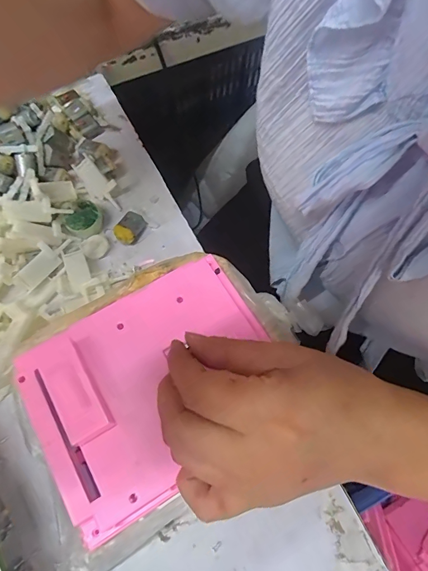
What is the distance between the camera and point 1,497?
0.27 meters

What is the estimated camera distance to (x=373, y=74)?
0.20 metres

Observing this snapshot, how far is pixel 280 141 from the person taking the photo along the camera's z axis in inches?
10.10

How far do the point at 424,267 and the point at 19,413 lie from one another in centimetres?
27.8

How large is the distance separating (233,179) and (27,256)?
507 mm

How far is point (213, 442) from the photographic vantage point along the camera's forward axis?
17.1 cm

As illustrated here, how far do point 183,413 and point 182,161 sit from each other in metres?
0.95

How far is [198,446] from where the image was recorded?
0.577ft

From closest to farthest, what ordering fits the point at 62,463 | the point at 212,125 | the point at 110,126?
1. the point at 62,463
2. the point at 110,126
3. the point at 212,125

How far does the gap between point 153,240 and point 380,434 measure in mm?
243

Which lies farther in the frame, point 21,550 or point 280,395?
point 21,550

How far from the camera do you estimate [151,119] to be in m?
0.96

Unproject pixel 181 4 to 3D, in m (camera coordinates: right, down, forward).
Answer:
(-0.020, -0.170, 0.230)

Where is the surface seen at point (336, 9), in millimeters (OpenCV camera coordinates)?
(59, -133, 183)

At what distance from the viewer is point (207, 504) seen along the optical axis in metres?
0.19

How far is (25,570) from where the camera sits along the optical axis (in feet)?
0.82

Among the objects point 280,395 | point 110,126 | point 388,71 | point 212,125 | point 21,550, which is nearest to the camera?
point 280,395

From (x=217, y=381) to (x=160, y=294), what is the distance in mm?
108

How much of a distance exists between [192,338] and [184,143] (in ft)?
2.99

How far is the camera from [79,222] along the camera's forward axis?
34.1 centimetres

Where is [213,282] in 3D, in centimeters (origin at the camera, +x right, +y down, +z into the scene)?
(-0.1, -0.2, 28.2)

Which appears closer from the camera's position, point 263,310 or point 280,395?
point 280,395

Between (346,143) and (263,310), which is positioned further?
(263,310)
